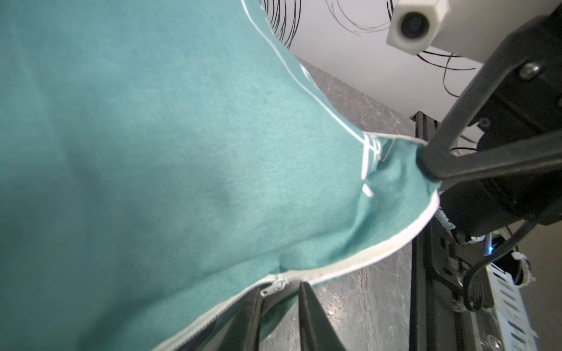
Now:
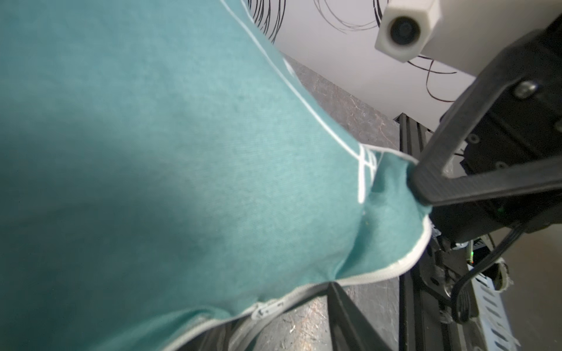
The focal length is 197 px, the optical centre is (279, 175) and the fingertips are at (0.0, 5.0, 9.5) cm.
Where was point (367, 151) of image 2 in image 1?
[372, 138]
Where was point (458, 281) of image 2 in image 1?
[470, 269]
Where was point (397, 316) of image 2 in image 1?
[409, 301]
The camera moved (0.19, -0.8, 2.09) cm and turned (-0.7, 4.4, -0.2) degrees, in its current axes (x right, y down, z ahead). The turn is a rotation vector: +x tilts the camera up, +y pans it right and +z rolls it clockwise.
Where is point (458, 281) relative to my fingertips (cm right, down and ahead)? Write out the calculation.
Same point in image 1: (470, 269)
Lens distortion: small, but non-square pixels can throw off triangulation
Depth by eye ≈ 19.8 cm
Right of the camera ≈ 18.1 cm
Down from the camera ≈ 10.0 cm
Offset = (right, down, depth) − fingertips = (18.1, 10.0, 19.8) − (0.0, 5.0, 9.5) = (18.1, 5.0, 10.3) cm
Would closing now pinch that exact spot? no
